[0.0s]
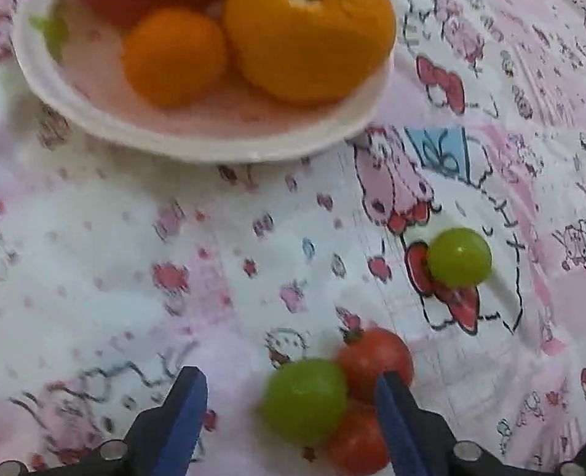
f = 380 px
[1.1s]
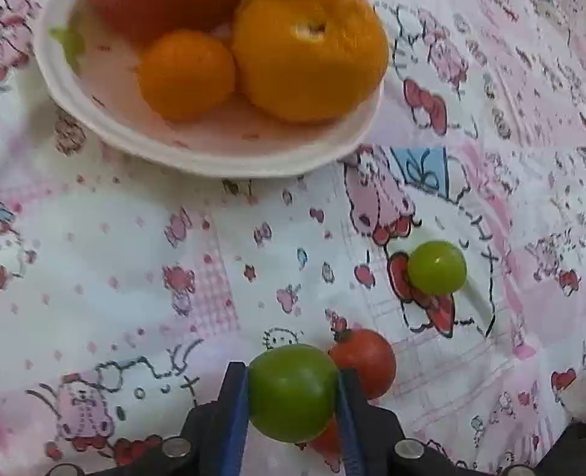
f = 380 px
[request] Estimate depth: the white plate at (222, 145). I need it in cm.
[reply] about 18.0cm
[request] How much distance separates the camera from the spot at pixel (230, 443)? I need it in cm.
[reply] about 7.9cm
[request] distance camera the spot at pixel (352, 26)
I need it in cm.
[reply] about 15.4cm
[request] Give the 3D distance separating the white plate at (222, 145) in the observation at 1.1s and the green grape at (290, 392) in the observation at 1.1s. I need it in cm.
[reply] about 12.2cm
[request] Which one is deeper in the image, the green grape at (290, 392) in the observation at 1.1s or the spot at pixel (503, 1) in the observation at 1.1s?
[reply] the spot at pixel (503, 1) in the observation at 1.1s
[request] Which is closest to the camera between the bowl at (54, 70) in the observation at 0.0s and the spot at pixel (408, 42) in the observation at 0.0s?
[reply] the bowl at (54, 70) in the observation at 0.0s
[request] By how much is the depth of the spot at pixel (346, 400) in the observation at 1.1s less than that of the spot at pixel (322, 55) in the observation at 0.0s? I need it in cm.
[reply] 4.3cm
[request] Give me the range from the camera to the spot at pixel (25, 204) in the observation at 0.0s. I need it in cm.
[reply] about 12.5cm
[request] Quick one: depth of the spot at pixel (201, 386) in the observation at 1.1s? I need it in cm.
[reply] about 14.8cm
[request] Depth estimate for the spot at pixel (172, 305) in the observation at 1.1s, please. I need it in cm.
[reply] about 15.3cm
